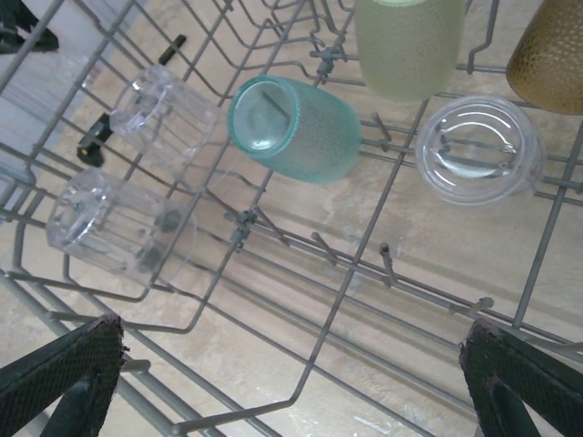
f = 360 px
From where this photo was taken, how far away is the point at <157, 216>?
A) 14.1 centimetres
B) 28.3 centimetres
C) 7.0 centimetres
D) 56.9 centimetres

B

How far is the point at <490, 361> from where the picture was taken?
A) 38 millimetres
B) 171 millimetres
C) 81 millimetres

C

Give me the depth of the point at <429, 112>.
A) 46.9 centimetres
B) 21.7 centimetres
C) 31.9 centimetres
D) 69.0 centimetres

C

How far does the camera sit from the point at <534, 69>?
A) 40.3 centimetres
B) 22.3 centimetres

B

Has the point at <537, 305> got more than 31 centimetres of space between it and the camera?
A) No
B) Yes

A

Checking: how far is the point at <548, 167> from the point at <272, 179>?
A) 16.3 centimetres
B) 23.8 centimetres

B

